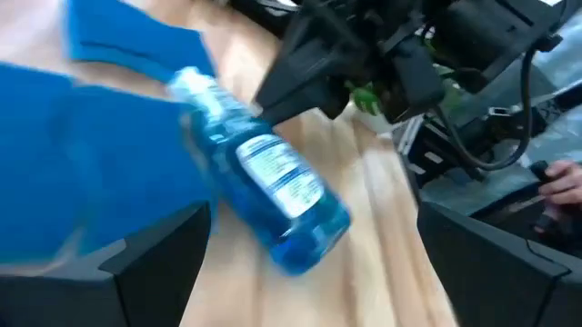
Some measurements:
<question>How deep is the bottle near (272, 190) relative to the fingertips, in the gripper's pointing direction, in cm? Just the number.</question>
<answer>7.5</answer>
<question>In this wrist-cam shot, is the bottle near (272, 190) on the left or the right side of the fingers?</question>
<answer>left</answer>
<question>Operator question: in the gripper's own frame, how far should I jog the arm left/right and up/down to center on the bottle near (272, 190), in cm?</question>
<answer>left 2.4 / down 2.3</answer>
